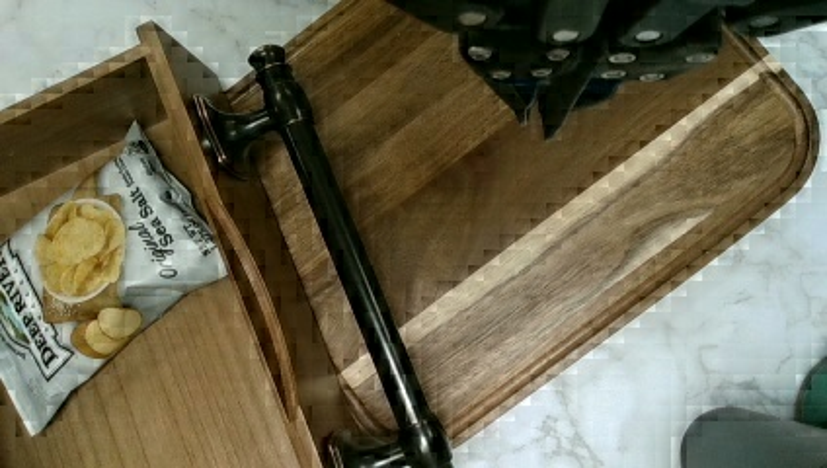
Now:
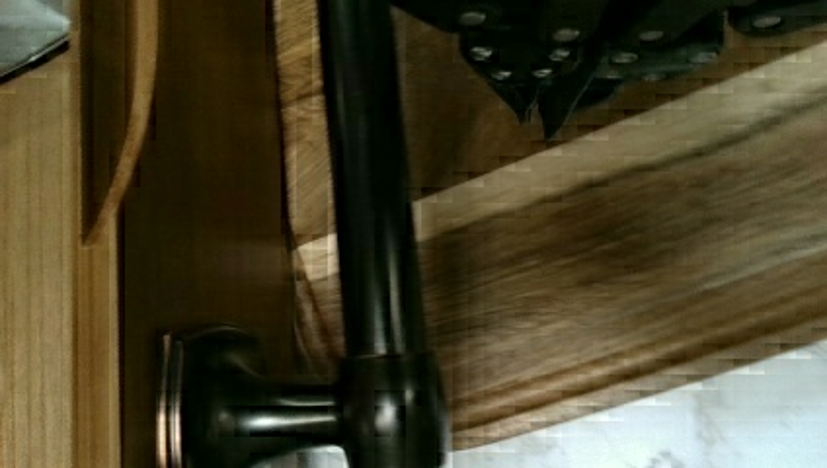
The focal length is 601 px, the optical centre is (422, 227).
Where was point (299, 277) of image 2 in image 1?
[345, 388]
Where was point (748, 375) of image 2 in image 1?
[573, 370]
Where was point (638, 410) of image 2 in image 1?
[530, 402]
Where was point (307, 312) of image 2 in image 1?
[355, 405]
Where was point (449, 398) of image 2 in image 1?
[441, 425]
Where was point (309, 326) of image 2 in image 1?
[359, 412]
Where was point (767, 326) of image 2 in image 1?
[574, 346]
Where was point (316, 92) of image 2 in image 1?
[327, 286]
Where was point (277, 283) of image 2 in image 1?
[340, 396]
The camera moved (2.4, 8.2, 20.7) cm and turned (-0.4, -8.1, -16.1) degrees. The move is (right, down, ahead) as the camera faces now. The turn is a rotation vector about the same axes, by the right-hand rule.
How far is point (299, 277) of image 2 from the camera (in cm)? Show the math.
Match in image 1: (345, 388)
Lens distortion: small
With the camera's turn undone = (345, 388) rotated by (0.4, 8.1, 16.1) degrees = (389, 366)
Disparity in x = 389 - 299 = 90 px
Pixels from centre = 389 - 422 = -33 px
Depth = (focal length * move right - pixels from centre * move ahead) / disparity = (601 * 2.4 - (-33) * 20.7) / 90 = (1442.4 - (-683.1)) / 90 = 2125.5 / 90 = 23.6 cm
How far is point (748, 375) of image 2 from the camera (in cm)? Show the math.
Match in image 1: (573, 370)
Lens distortion: small
With the camera's turn undone = (573, 370) rotated by (0.4, 8.1, 16.1) degrees = (618, 421)
Disparity in x = 618 - 748 = -130 px
Pixels from centre = 618 - 422 = 196 px
Depth = (focal length * move right - pixels from centre * move ahead) / disparity = (601 * 2.4 - 196 * 20.7) / (-130) = (1442.4 - 4057.2) / (-130) = -2614.8 / (-130) = 20.1 cm
